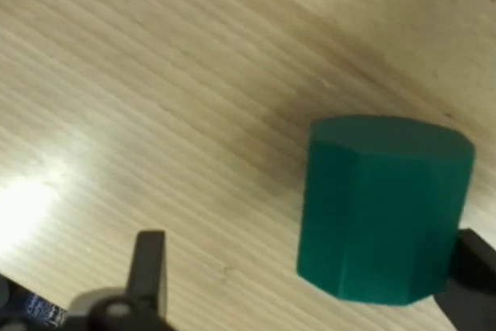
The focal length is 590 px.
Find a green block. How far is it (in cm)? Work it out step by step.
Location: (390, 164)
Opposite edges: (304, 201), (459, 218)
Apparent size = sqrt((459 - 304)^2 + (218 - 201)^2) = 156 px
True size: about 3.6 cm
Distance = focal length * true size / apparent size = 590 * 3.6 / 156 = 13.6 cm
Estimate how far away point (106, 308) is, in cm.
11.6
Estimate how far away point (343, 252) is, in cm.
14.0
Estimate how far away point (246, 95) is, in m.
0.164
